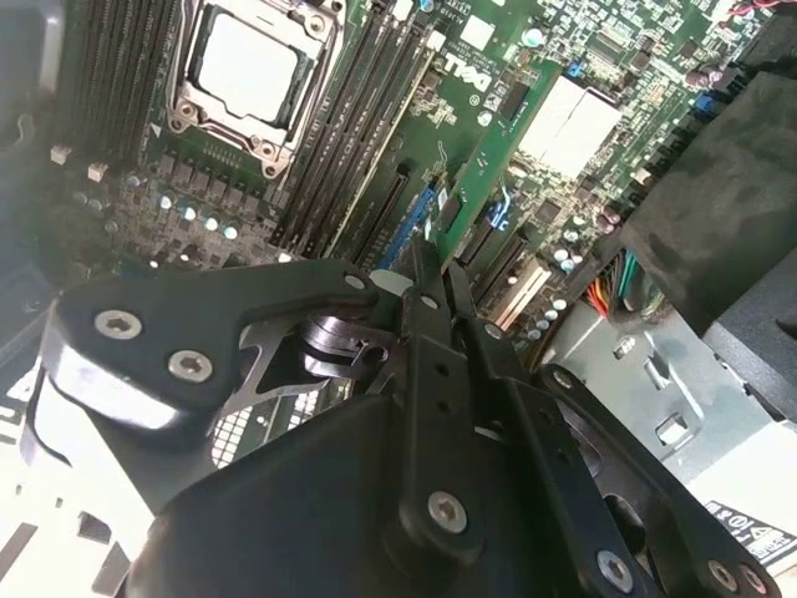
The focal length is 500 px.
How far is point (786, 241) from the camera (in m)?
0.18
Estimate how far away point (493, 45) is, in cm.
24.7
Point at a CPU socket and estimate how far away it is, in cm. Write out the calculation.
Position in the image: (262, 56)
Edges: (189, 48), (321, 95)
Apparent size = sqrt((321 - 189)^2 + (95 - 48)^2) = 140 px
Physical size ≈ 7.0 cm
Depth = focal length * physical size / apparent size = 500 * 7.0 / 140 = 25.0 cm
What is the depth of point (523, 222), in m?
0.30
